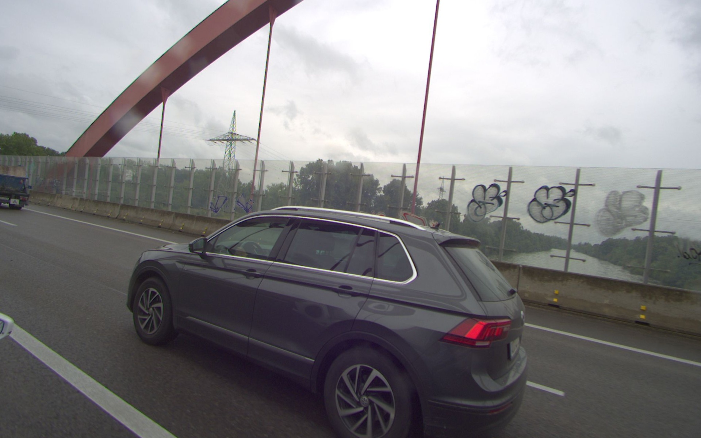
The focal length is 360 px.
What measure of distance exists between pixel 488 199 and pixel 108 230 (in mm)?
16193

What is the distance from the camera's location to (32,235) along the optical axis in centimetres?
1147

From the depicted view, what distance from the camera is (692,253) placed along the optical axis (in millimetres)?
9768

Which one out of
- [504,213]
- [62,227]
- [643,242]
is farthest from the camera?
[62,227]

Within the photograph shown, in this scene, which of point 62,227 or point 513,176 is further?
point 62,227

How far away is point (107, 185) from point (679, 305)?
32162 millimetres

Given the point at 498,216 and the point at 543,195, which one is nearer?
the point at 543,195

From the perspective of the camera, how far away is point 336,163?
79.4m

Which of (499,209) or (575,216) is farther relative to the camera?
(499,209)

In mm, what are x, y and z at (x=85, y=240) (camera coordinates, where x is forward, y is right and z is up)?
(11647, -8630, -367)

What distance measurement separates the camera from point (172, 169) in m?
22.7

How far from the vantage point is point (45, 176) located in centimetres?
3335

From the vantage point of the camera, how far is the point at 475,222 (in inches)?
508

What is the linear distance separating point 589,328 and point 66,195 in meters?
34.4

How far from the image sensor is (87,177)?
1142 inches

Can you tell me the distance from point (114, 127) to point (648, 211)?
110ft

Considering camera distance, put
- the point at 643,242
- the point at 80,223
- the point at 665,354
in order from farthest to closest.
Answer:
the point at 80,223, the point at 643,242, the point at 665,354

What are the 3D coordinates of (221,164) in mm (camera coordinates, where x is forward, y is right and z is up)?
(20095, -7274, 3430)

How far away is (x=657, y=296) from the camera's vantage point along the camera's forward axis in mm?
9297

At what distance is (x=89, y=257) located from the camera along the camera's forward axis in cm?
869

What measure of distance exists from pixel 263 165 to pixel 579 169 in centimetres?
1378

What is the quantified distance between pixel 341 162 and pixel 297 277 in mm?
77675

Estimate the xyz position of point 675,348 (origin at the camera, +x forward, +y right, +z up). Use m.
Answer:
(7.27, 6.53, -2.32)
